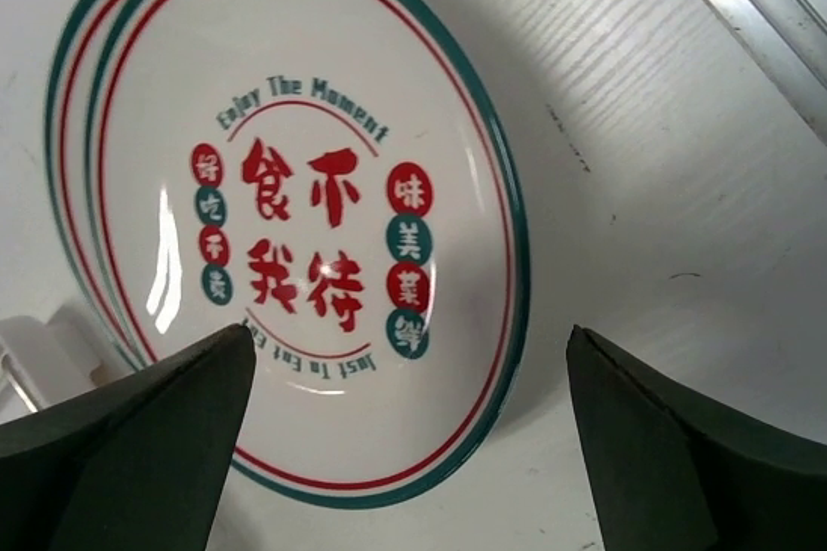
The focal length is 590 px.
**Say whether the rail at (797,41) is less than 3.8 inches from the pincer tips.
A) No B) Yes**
A)

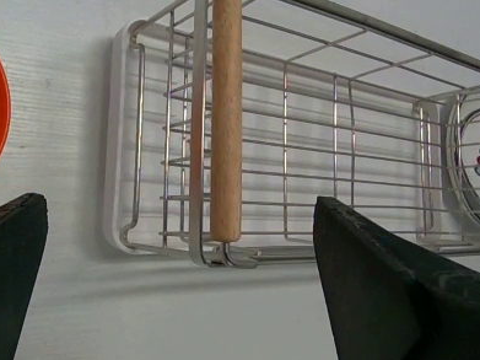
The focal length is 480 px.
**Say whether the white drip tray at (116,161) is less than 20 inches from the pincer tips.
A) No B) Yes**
B)

